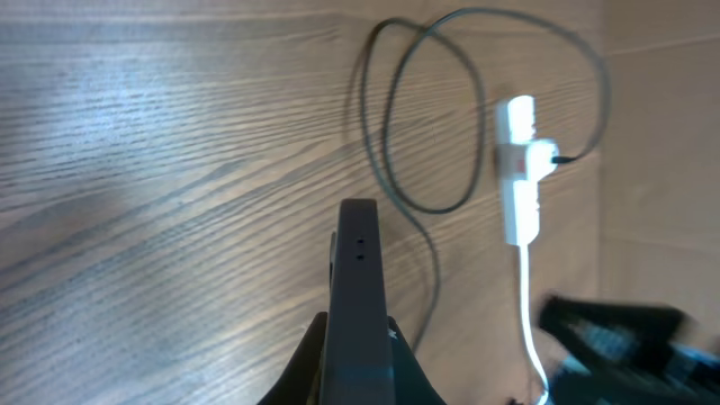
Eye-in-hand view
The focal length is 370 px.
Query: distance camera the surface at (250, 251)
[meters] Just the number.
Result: 0.280
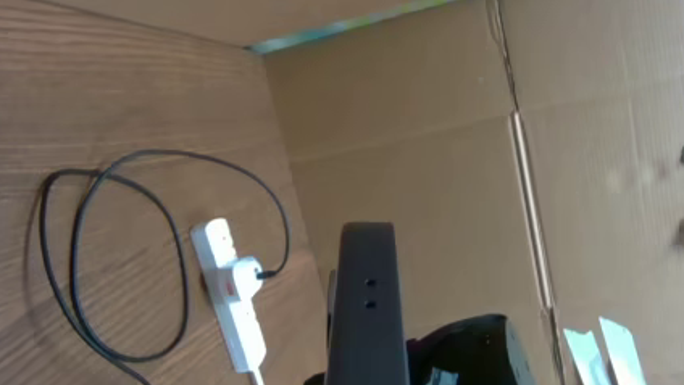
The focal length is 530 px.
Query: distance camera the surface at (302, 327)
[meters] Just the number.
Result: 0.934
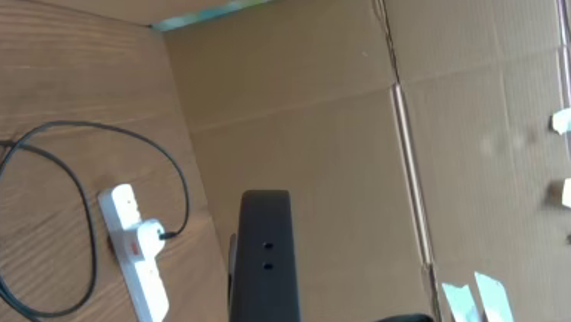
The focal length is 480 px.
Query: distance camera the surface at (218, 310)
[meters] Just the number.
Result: 0.976
